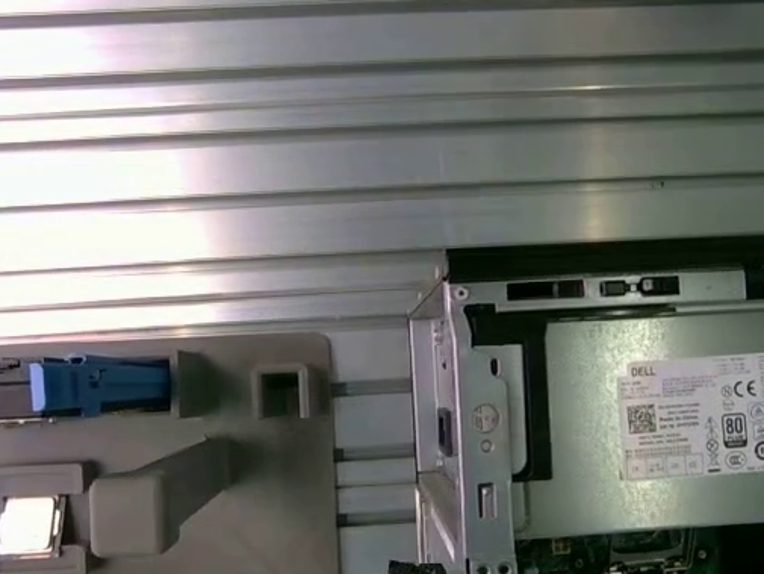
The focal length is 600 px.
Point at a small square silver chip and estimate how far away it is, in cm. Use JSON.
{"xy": [27, 529], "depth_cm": 34.0}
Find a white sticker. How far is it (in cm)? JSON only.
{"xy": [701, 421], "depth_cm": 21.2}
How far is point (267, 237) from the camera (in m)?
0.37
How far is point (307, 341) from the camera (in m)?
0.36
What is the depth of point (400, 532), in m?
0.36
